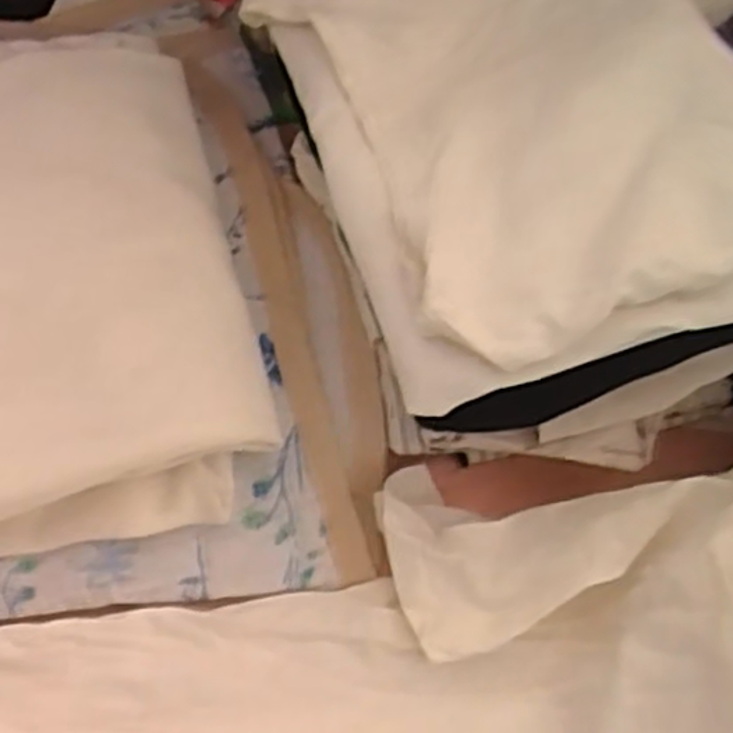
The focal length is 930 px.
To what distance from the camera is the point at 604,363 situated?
40.8 centimetres

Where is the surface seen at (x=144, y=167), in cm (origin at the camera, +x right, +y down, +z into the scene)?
(-12.3, -11.0, 51.0)

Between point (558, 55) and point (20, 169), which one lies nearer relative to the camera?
point (558, 55)

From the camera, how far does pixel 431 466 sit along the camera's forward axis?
1.708 ft

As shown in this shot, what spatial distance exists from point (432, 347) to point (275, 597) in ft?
0.524

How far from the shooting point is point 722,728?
0.408 m

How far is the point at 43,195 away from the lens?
0.502 meters

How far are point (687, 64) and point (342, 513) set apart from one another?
283 millimetres

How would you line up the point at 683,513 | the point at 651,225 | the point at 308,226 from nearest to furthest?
the point at 651,225 < the point at 683,513 < the point at 308,226

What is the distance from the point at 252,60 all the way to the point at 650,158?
34.3 centimetres

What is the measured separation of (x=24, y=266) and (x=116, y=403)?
0.096 m

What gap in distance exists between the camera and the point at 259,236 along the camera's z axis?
1.865 feet

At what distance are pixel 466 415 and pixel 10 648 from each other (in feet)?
0.787

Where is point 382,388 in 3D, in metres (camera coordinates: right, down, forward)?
(0.009, 0.012, 0.514)

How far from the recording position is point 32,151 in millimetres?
516

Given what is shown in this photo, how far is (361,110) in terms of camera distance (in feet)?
1.520

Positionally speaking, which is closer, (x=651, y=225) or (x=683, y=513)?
(x=651, y=225)

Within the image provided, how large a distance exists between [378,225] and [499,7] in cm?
15.3

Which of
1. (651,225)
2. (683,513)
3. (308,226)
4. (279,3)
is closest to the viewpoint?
(651,225)

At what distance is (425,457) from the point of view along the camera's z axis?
51.4 cm

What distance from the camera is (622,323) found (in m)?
0.392

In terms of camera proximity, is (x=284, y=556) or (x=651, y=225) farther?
(x=284, y=556)

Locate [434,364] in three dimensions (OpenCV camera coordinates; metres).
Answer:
(0.029, -0.001, 0.400)
